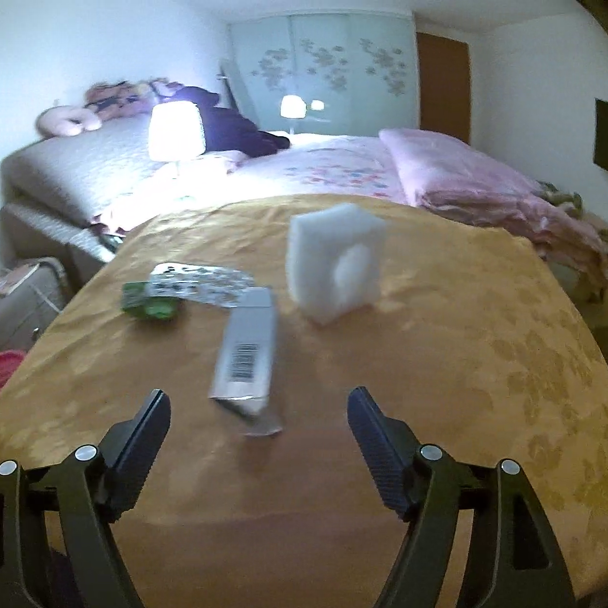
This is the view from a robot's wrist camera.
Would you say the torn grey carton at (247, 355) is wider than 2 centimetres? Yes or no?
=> yes
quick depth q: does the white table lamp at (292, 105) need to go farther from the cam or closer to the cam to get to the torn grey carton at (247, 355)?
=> closer
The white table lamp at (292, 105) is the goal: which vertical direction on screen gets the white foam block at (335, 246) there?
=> up
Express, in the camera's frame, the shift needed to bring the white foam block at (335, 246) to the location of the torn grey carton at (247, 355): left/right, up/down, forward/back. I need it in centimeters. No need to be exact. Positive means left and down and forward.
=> (6, 7, -2)
